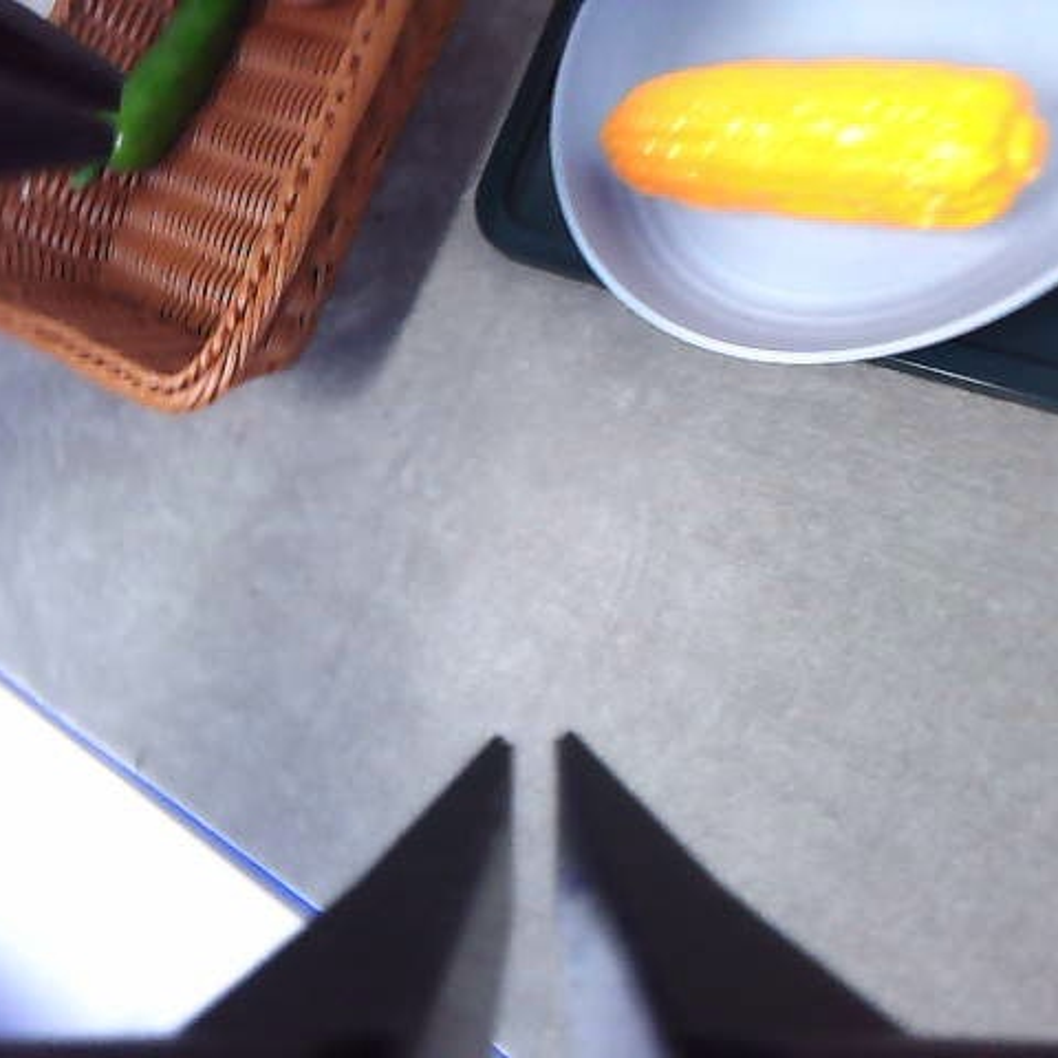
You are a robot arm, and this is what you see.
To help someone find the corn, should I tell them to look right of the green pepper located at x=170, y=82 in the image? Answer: Yes
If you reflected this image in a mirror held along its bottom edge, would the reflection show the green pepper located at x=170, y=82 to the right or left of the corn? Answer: Left
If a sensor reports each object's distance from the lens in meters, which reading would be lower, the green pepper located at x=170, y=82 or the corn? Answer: The corn
